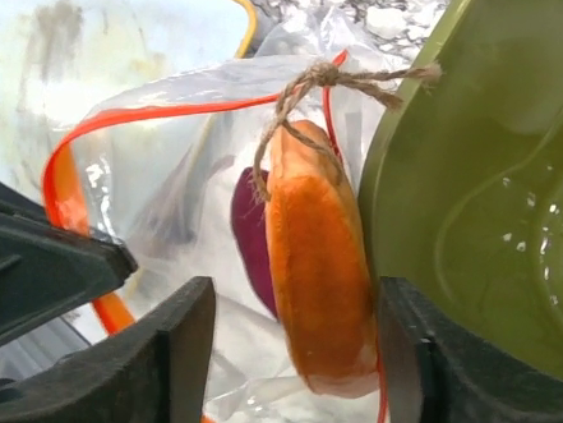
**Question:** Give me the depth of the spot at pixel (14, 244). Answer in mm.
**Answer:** It's roughly 187 millimeters from the lens.

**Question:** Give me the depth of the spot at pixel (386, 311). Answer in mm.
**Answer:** It's roughly 130 millimeters from the lens.

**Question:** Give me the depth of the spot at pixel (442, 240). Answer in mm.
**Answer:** It's roughly 214 millimeters from the lens.

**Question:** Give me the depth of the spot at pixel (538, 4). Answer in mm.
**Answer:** It's roughly 196 millimeters from the lens.

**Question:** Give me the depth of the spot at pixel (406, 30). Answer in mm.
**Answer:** It's roughly 390 millimeters from the lens.

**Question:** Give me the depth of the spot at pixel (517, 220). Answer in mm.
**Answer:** It's roughly 267 millimeters from the lens.

